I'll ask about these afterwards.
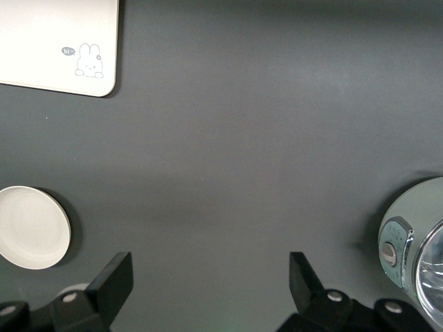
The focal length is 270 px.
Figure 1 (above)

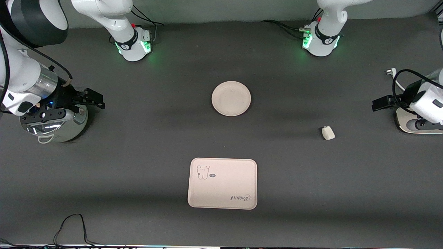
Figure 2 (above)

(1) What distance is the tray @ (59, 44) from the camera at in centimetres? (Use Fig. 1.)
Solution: 52.7 cm
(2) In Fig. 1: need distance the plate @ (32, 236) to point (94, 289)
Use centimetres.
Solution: 64.3 cm
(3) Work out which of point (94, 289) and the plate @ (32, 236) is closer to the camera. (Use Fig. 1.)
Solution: point (94, 289)
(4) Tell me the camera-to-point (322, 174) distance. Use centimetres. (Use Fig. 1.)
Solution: 52.9 cm
